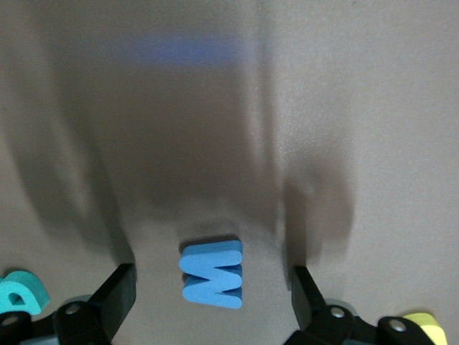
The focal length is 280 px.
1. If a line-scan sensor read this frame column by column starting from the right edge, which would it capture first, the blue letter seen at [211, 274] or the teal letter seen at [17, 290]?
The blue letter
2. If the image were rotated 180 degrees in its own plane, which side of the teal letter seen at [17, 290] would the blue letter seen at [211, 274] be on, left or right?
Left
